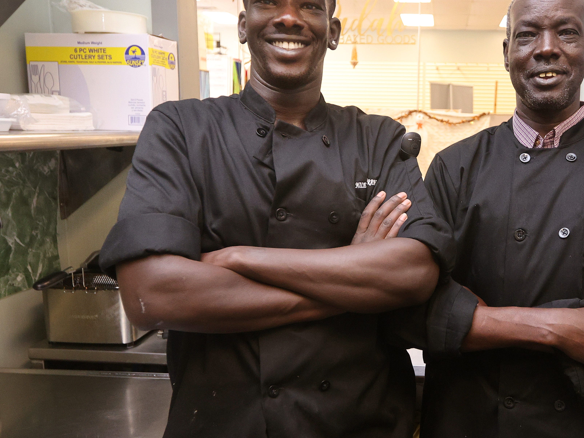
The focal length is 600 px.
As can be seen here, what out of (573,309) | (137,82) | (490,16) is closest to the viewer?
(573,309)

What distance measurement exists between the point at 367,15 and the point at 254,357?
711 cm

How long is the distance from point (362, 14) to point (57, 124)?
590 centimetres

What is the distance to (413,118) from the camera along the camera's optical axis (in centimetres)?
353

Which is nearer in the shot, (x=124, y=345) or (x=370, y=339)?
(x=370, y=339)

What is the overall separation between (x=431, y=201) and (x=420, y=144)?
0.53ft

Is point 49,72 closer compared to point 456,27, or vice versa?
point 49,72

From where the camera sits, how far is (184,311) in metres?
0.99

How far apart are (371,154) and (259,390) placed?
1.60 feet

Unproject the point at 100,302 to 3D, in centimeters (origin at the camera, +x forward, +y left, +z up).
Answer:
(203, 57, -26)

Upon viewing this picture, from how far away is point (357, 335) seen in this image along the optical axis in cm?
107

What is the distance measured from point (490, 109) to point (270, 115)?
24.3 ft

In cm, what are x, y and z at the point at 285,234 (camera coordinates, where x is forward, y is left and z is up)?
(111, 0, -3)

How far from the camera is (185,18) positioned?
2214 mm

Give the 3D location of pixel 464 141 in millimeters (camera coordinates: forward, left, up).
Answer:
(1250, -378, 169)

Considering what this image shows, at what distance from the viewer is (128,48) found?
1.88m

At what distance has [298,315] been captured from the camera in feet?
3.32

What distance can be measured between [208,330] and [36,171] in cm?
142

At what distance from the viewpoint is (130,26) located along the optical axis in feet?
6.33

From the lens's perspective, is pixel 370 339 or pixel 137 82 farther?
pixel 137 82

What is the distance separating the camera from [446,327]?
102 centimetres

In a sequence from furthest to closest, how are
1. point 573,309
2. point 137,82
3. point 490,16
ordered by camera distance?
point 490,16 → point 137,82 → point 573,309

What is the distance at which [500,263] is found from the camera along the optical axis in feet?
3.74
